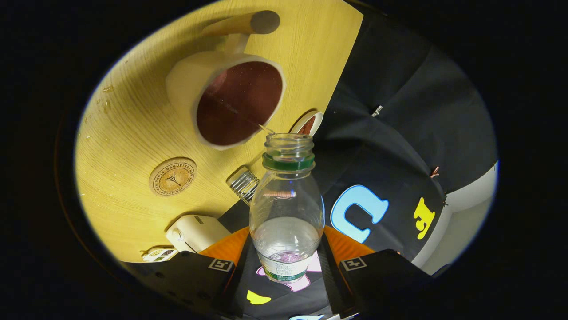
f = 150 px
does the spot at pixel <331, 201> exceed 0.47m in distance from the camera Yep
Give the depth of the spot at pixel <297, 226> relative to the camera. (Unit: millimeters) The spot at pixel <297, 226> is at a depth of 87mm.
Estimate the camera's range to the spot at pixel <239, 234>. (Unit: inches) Along the camera's viewing axis, the spot at pixel <239, 234> is 4.4in out.
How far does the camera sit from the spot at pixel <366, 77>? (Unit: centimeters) The estimated depth of the spot at pixel <366, 77> from the camera is 60.3cm.
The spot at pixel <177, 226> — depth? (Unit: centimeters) Seen from the camera, the spot at pixel <177, 226> lies at a depth of 23.3cm.
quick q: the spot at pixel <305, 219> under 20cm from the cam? Yep
